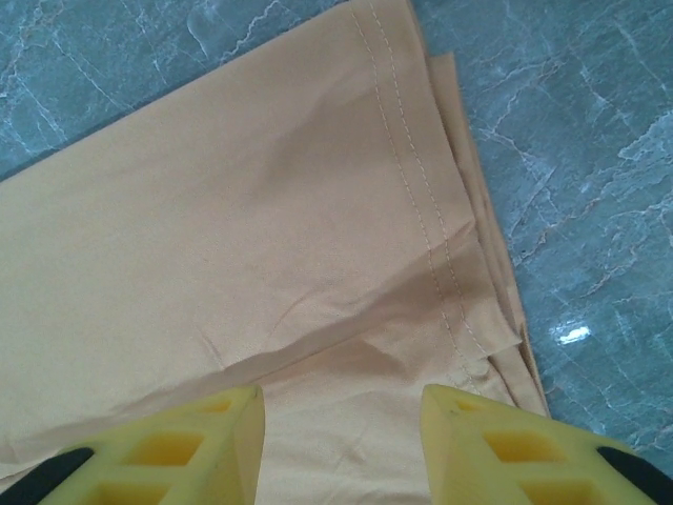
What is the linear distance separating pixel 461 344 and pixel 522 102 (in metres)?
0.088

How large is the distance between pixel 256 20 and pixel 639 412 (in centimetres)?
20.0

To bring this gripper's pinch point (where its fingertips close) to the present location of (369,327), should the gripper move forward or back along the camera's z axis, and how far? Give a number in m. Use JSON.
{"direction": "forward", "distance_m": 0.066}

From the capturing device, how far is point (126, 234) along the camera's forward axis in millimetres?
164

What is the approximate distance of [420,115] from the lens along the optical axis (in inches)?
5.46

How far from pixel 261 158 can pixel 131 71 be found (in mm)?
57

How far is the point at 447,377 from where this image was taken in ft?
0.524

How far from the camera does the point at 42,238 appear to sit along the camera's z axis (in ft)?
0.557

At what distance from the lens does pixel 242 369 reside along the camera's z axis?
0.169 m

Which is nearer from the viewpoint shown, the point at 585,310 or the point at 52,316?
the point at 585,310

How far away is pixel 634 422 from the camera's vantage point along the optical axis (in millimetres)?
156

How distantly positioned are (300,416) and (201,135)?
0.118 meters

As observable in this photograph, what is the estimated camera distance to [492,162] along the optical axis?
14.0 centimetres

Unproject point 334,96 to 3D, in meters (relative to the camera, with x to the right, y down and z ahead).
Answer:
(-0.002, -0.052, 0.141)

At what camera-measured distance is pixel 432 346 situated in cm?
15.7

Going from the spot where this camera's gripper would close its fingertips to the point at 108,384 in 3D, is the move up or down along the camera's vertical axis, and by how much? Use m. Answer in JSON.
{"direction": "down", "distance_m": 0.025}

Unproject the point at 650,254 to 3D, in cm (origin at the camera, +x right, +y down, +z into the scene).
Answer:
(10.7, 0.2, 14.0)

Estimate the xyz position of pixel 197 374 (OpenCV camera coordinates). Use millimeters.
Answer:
(-61, 53, 173)

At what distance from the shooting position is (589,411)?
0.514ft

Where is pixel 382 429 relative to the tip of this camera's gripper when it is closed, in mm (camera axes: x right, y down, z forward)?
(17, 39, 74)

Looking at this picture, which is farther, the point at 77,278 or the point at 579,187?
the point at 77,278

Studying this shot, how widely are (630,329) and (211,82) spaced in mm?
174

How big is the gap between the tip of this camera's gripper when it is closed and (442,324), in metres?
0.073

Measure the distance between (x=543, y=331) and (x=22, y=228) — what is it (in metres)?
0.212

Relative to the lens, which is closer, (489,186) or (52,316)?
(489,186)

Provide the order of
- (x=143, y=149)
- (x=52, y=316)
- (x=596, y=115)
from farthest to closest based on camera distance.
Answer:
(x=52, y=316), (x=143, y=149), (x=596, y=115)

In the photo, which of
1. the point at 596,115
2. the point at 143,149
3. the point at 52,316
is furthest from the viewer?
the point at 52,316
